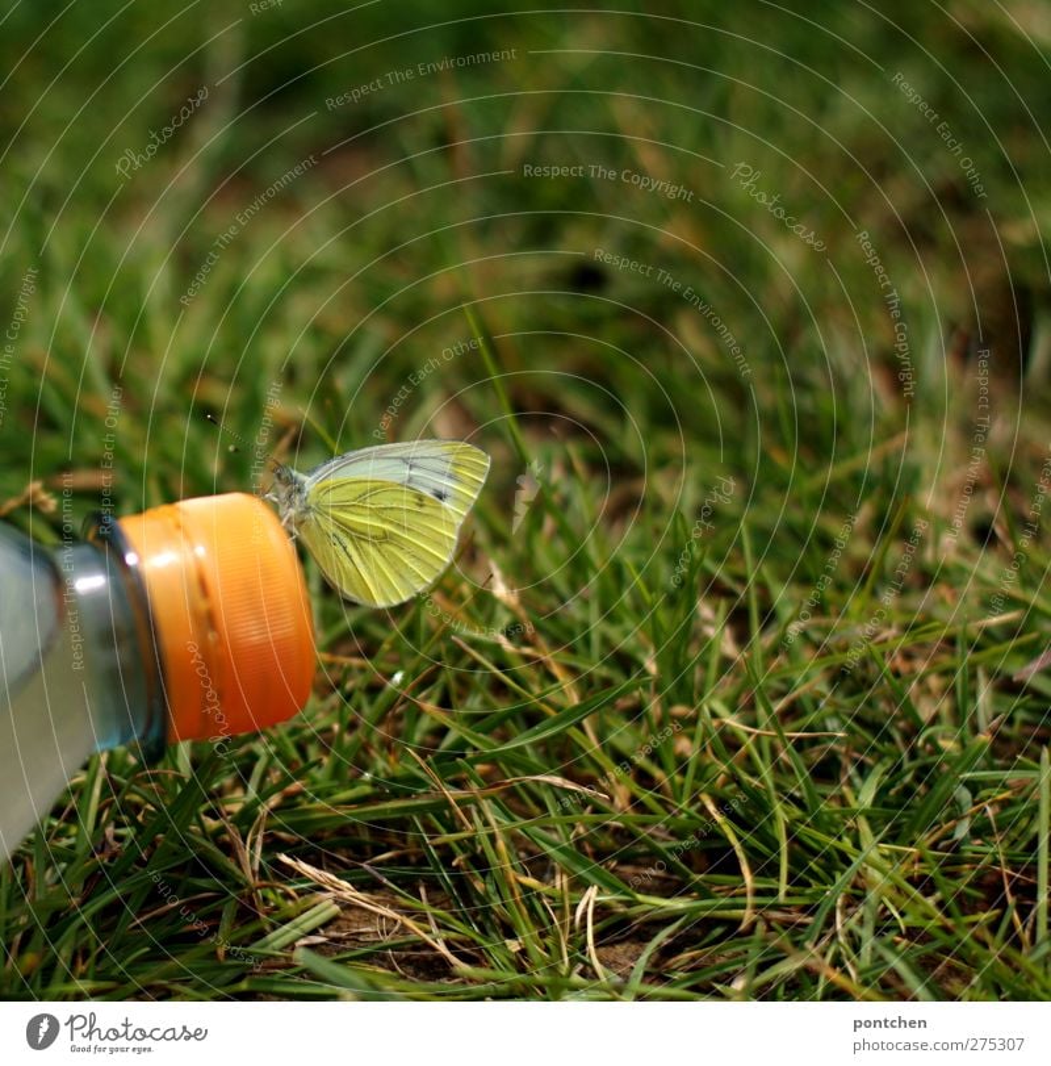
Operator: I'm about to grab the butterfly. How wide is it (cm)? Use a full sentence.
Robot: The butterfly is roughly 2.6 cm across.
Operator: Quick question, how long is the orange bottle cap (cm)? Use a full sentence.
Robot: The longest visible dimension of the orange bottle cap is 2.7 cm.
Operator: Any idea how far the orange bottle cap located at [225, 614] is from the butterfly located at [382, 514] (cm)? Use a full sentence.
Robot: Between the orange bottle cap located at [225, 614] and the butterfly located at [382, 514], the distance is 4.3 cm.
